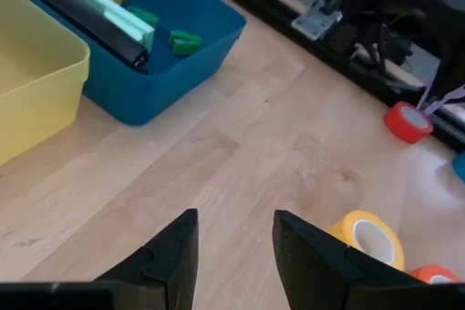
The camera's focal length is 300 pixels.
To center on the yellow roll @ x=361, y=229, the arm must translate right.
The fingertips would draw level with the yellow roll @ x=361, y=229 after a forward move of 13 centimeters.
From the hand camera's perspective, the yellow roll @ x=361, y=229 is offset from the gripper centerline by 9 centimeters down.
